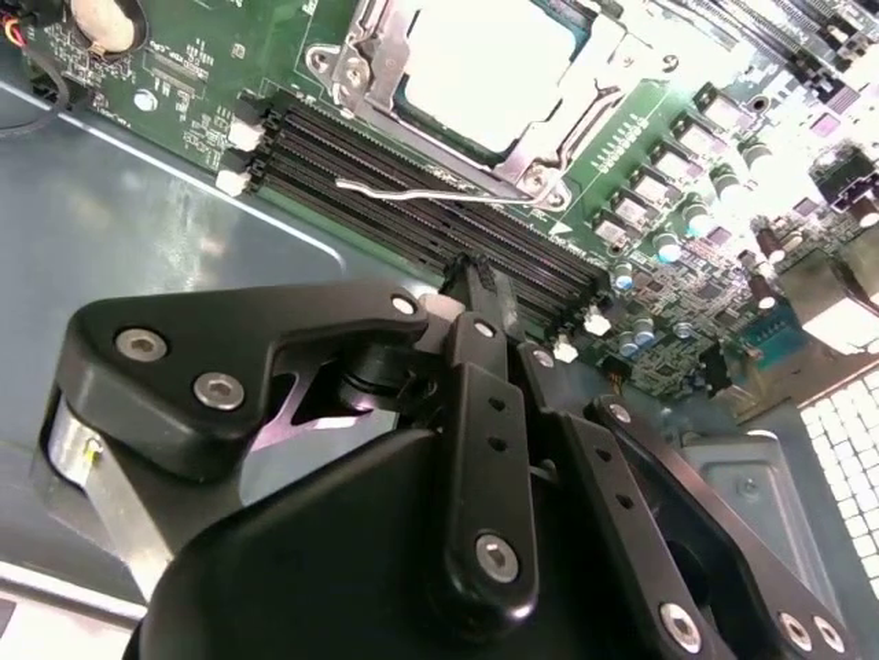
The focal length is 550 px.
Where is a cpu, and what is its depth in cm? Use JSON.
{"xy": [481, 62], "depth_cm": 16.5}
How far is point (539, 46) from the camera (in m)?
0.16
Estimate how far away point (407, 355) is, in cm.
11.1
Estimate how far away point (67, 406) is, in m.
0.07
